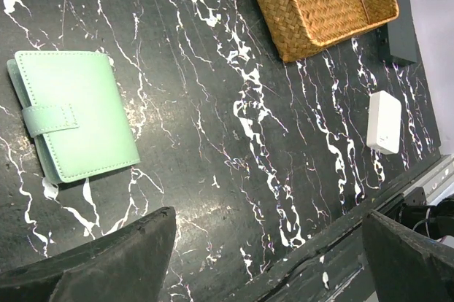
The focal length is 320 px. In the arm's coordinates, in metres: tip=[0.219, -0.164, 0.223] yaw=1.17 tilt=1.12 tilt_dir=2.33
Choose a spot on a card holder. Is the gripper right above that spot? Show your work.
Card holder: at (74, 118)
Spot straight below the gripper: (133, 209)
Error right in the picture ~ -0.059 m
Error up in the picture ~ 0.075 m
Picture right, in the arm's axes = (cos(yaw), sin(yaw)) = (cos(1.17), sin(1.17)) = (0.390, 0.921)
Picture up, in the arm's axes = (-sin(yaw), cos(yaw)) = (-0.921, 0.390)
Move = error right * picture right + error up * picture up = -0.059 * (0.390, 0.921) + 0.075 * (-0.921, 0.390) = (-0.092, -0.025) m
New position = tip + move = (0.219, -0.164) + (-0.092, -0.025) = (0.127, -0.189) m
Distance to move = sqrt((-0.092)**2 + (-0.025)**2) = 0.095 m
Lined up (within 0.02 m)? 0.095 >= 0.02, so no
